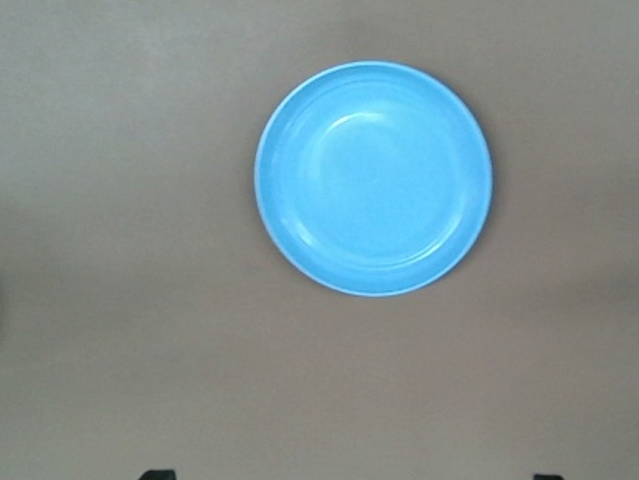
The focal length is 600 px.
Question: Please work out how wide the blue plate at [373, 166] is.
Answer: I'd say 20.0 cm.

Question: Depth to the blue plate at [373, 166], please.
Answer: The blue plate at [373, 166] sits about 51.8 cm away.

